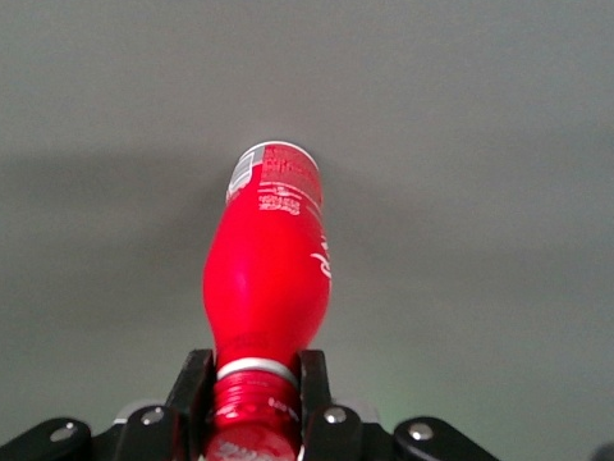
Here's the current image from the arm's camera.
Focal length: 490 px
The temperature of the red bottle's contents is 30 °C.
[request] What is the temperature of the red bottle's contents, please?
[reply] 30 °C
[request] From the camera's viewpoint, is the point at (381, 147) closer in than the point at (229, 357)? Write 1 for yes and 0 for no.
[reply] 0
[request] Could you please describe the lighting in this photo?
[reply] The lighting is rather dim and soft, with faint, blurry shadows on either side of the bottle.
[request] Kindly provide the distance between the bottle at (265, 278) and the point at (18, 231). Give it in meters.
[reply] 0.207
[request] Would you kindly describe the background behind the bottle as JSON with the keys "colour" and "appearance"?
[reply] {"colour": "grey", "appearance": "plain and mostly smooth"}
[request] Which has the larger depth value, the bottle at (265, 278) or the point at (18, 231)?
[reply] point at (18, 231)
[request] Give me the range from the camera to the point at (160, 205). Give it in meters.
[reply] 0.294
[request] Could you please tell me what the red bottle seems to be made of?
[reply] The red bottle seems to be made of metal, probably aluminium.
